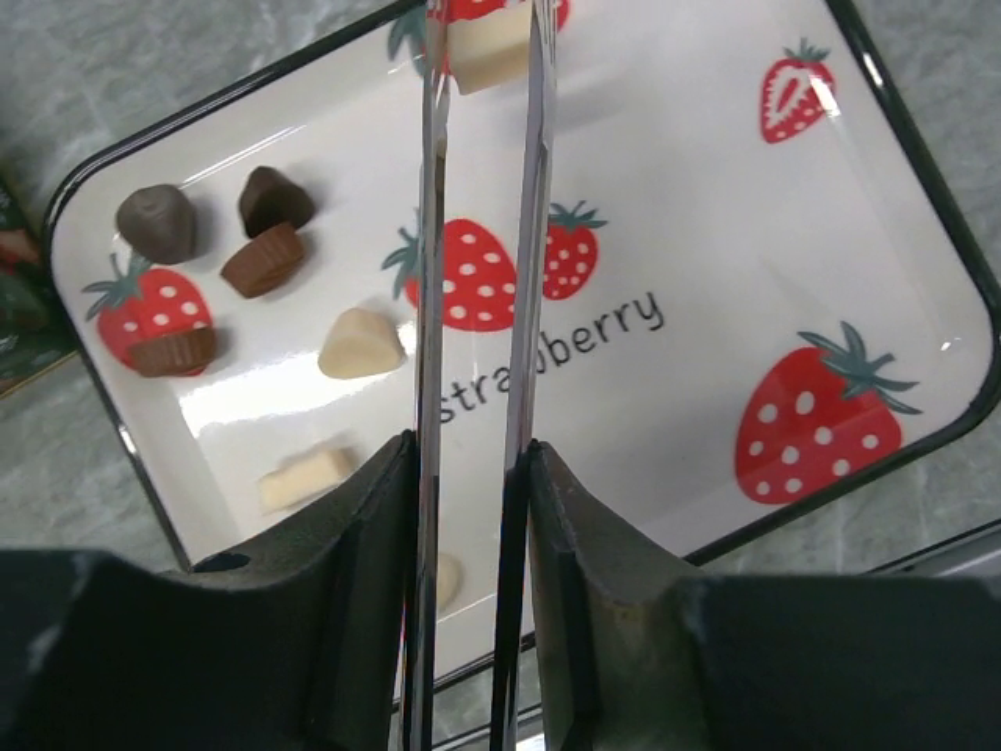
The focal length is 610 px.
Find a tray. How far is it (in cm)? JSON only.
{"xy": [923, 235], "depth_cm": 25.6}
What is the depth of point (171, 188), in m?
0.251
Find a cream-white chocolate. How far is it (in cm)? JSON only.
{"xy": [488, 47], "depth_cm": 17.3}
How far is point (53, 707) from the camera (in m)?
0.033
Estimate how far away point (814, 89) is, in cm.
26.3
